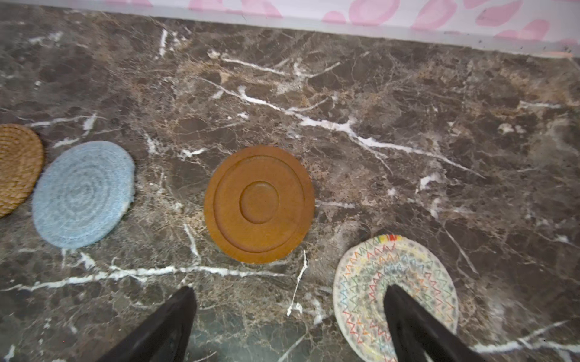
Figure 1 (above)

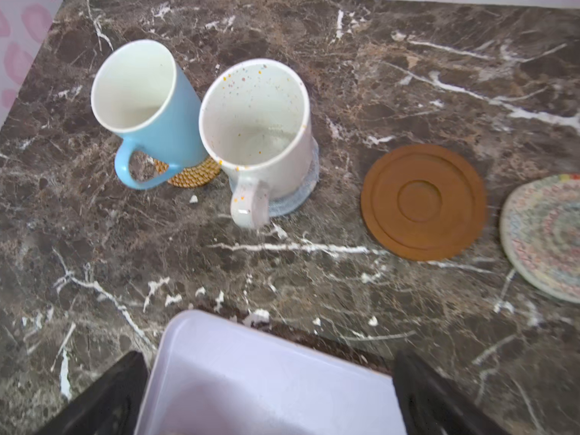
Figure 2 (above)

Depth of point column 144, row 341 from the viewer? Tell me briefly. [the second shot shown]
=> Somewhere near 27.2 cm.
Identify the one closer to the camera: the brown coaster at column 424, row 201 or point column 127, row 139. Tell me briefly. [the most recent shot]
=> point column 127, row 139
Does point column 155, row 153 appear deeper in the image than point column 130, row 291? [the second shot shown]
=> No.
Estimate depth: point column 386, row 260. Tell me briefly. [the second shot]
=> Close to 26.2 cm.
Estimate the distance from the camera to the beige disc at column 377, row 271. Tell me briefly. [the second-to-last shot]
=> That's 18.5 cm.
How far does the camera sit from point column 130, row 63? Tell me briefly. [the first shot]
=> The depth is 25.9 cm.
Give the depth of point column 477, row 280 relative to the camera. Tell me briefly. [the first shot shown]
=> 18.5 cm, roughly.
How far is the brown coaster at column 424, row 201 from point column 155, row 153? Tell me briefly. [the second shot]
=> Around 26.5 cm.
